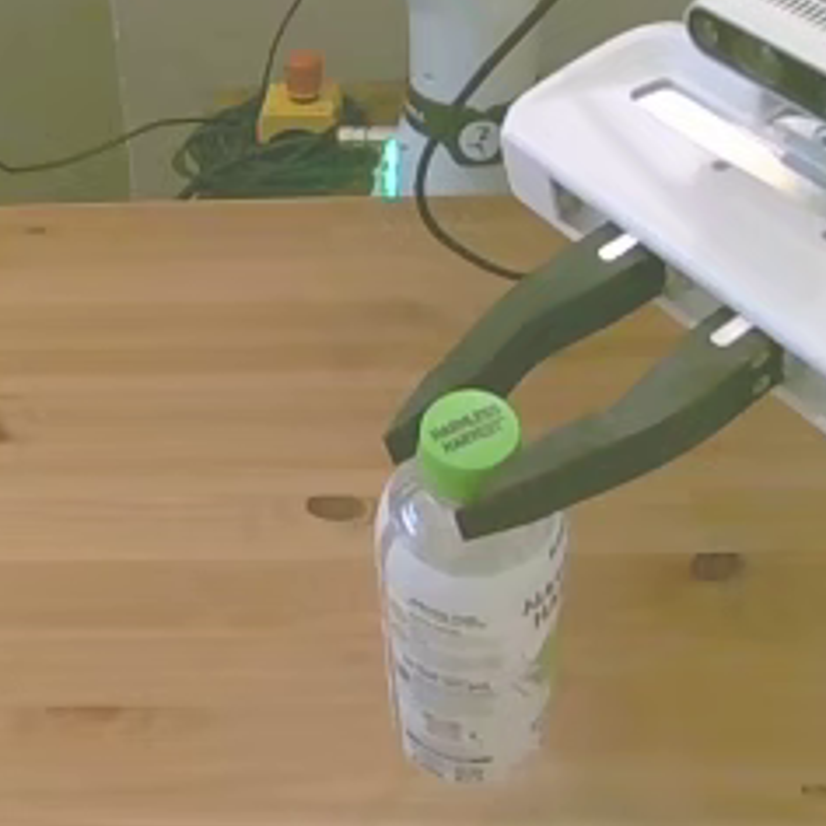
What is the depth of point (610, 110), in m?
0.465
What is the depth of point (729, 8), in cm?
46.0
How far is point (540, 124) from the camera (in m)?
0.470
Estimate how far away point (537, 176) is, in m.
0.472
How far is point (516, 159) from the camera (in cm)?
47.9
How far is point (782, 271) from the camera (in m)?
0.396
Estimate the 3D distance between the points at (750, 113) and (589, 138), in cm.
5.1
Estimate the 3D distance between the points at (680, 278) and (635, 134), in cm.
5.1
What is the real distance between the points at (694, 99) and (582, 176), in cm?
5.0
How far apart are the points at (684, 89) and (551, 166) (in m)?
0.054
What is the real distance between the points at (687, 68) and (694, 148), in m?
0.038
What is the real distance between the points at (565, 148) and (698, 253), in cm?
6.7
